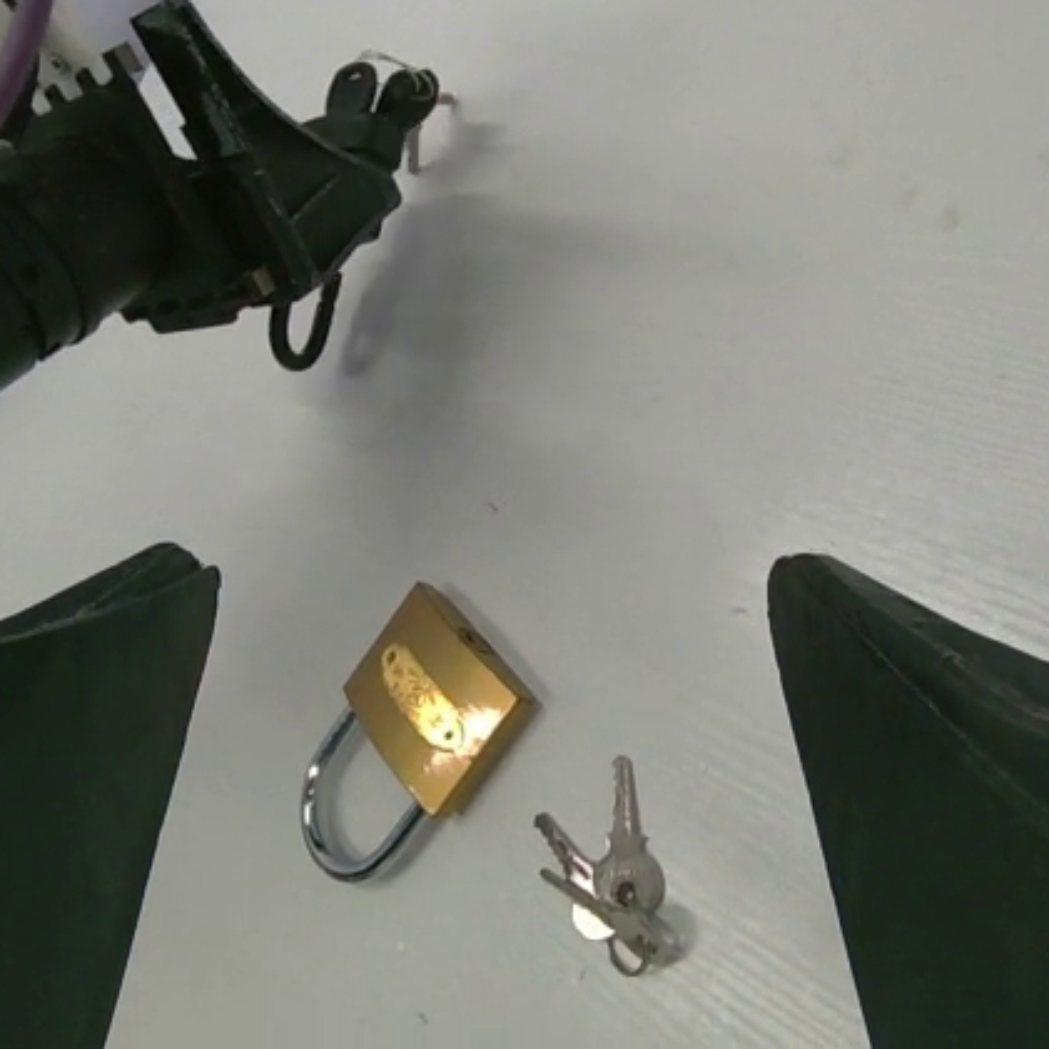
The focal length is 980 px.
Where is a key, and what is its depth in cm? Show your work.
Position in the image: (629, 880)
Opposite edges: (629, 758), (629, 908)
Span in the image = 908 - 758 = 150 px
Actual span: about 4.1 cm
Depth = focal length * actual span / span in the image = 980 * 4.1 / 150 = 26.8 cm
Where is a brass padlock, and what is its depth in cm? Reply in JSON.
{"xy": [442, 706], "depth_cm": 32.4}
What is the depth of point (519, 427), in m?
0.37
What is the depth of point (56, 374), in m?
0.64
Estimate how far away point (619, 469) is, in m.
0.33
